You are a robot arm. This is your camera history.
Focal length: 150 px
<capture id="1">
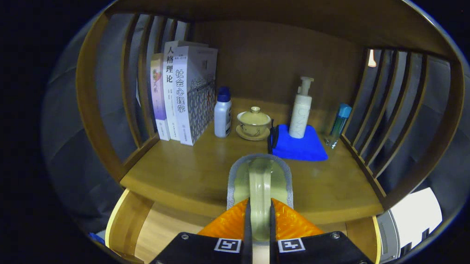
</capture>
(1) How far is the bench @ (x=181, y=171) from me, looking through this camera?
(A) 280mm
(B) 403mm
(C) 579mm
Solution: A
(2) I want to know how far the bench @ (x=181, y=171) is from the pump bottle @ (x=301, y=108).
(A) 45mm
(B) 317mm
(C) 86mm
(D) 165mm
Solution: B
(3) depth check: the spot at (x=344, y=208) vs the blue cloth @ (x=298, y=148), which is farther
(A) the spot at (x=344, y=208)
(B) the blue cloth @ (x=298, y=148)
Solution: B
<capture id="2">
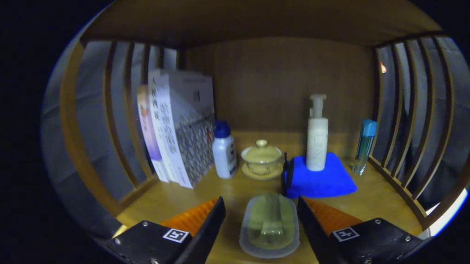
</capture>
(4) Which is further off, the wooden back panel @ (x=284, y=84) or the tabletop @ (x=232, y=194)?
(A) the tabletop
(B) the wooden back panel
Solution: B
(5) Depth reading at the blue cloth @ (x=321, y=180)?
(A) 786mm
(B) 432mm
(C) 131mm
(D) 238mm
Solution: D
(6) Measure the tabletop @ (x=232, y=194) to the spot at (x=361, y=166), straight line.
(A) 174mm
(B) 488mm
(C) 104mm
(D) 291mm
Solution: D
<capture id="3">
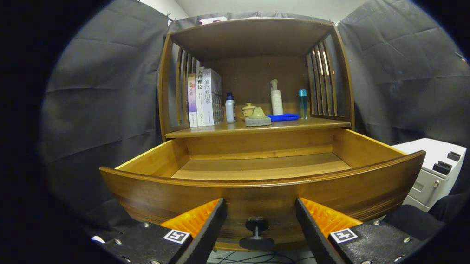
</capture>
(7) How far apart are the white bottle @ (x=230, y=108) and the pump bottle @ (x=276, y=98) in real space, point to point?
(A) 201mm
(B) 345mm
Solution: A
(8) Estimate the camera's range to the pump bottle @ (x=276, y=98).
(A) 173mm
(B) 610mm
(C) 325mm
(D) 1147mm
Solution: B
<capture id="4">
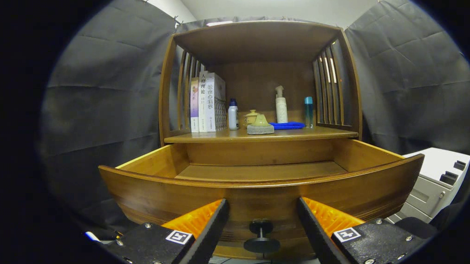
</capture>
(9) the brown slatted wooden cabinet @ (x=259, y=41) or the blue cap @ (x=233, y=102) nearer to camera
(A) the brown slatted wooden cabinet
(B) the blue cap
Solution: A
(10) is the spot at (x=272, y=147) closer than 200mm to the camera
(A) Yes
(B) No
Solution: B
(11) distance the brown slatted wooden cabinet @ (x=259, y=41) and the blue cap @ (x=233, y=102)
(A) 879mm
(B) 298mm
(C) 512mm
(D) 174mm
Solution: B
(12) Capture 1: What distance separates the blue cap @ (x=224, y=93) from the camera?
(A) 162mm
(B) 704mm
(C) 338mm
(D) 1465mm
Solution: C
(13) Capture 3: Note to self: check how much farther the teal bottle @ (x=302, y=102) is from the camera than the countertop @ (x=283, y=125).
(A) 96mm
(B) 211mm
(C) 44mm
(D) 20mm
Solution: B
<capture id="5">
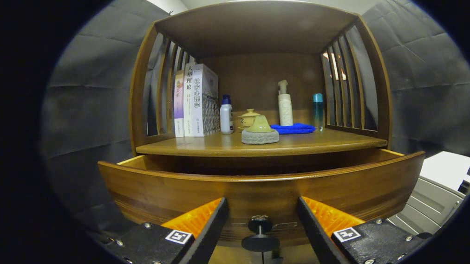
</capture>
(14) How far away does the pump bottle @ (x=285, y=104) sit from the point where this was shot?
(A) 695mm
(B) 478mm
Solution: B
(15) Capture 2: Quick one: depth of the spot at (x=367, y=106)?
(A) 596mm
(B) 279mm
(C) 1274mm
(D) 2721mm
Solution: B
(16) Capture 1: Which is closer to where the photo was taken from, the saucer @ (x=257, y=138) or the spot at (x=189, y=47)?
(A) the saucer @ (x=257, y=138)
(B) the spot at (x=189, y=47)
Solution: B
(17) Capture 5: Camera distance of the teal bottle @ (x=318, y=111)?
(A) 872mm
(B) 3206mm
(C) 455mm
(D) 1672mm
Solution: C
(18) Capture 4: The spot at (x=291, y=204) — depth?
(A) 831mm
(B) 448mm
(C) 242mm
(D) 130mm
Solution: D
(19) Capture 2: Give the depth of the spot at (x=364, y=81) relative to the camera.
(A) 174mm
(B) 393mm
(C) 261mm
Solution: C
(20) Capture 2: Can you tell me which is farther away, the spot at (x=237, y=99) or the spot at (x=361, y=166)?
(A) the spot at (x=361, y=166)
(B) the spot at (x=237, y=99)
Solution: B
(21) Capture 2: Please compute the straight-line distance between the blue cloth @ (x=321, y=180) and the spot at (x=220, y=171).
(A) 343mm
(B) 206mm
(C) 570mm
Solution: B
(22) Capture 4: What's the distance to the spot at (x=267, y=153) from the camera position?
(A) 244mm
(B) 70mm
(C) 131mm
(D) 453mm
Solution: D
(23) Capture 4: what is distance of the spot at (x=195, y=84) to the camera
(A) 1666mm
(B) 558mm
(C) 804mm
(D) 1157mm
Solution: B
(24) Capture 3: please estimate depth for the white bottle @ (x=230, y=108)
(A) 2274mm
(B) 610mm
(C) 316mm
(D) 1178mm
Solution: B
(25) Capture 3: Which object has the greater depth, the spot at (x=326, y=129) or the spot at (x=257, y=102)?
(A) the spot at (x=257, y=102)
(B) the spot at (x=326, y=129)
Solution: A
